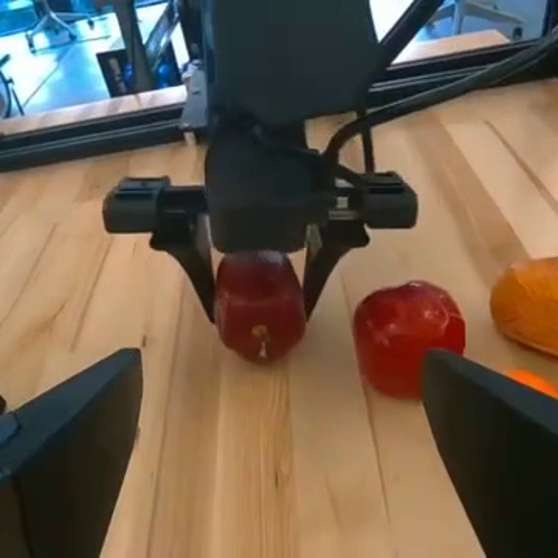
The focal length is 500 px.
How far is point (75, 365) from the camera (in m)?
0.367
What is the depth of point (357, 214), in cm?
28.1
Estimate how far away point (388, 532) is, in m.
0.243
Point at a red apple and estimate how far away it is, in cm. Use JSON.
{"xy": [408, 323], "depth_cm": 27.0}
